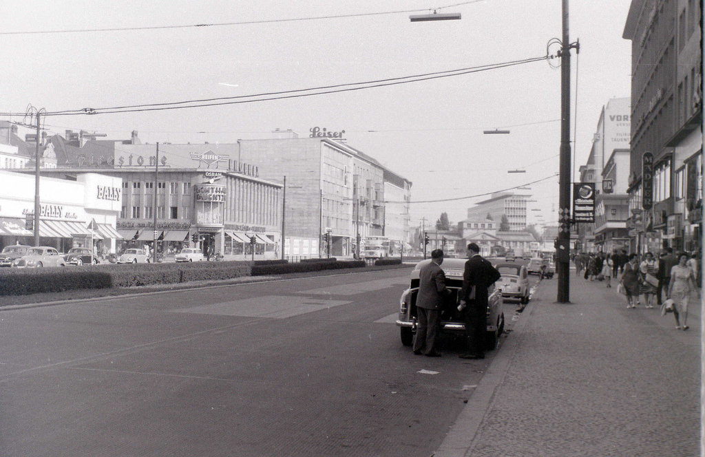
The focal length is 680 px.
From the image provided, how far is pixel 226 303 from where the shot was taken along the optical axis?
19969mm

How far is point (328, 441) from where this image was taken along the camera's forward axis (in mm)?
6016

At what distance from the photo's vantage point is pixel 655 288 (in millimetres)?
21266

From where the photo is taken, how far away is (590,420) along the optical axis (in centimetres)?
676

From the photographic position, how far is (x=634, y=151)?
54.1 m

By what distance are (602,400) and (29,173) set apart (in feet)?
220

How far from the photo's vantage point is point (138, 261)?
54844 mm

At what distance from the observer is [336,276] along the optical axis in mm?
40781

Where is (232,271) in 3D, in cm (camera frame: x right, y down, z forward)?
(-589, 211, 3334)

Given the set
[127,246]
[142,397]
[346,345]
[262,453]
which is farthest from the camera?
[127,246]

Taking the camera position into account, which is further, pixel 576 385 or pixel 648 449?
pixel 576 385

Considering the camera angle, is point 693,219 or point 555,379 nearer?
point 555,379

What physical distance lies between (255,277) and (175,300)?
45.5 ft

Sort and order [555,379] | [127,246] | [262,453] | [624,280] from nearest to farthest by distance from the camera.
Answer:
[262,453], [555,379], [624,280], [127,246]

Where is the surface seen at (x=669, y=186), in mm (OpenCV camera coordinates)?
(15451, -2030, 33125)

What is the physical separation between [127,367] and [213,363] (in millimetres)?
1167

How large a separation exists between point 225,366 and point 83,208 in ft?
172

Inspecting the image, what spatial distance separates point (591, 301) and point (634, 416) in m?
17.5

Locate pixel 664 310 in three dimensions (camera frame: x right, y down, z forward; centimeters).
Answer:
(699, 185, 1525)

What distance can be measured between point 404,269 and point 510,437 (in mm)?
53972

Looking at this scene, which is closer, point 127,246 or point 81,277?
point 81,277

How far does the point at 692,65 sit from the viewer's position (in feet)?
89.9

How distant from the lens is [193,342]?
11836 mm
